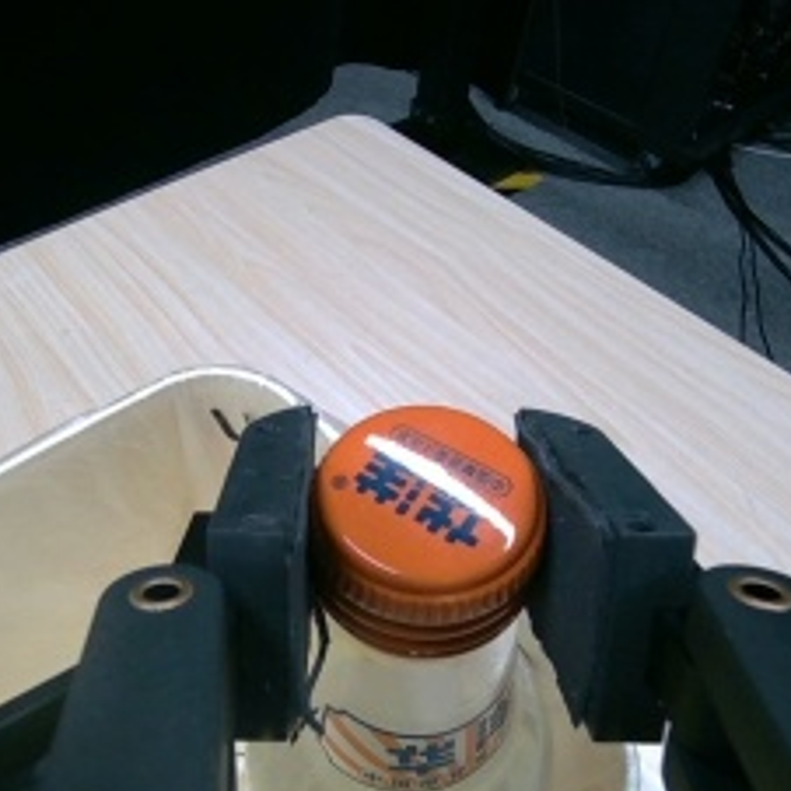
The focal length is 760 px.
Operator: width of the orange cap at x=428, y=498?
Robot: 2.5 centimeters
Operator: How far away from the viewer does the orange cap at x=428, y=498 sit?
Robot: 8.7 centimeters
